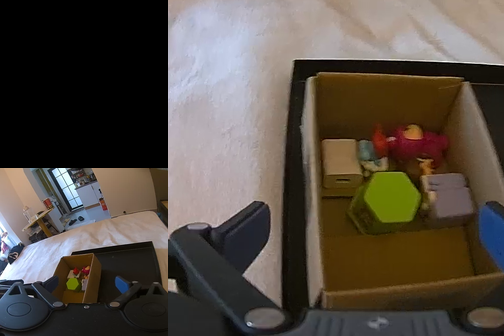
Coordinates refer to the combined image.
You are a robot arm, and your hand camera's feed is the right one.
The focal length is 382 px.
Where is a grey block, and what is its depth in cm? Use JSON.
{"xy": [450, 200], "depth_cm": 33.7}
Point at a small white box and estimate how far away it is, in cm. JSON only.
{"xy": [338, 164], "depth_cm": 36.4}
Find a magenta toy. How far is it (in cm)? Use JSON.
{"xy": [416, 141], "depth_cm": 38.3}
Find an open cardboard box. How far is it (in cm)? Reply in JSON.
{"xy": [329, 93], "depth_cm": 35.9}
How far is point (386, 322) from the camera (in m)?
0.059
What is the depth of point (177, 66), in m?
0.483
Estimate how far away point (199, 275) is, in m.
0.070
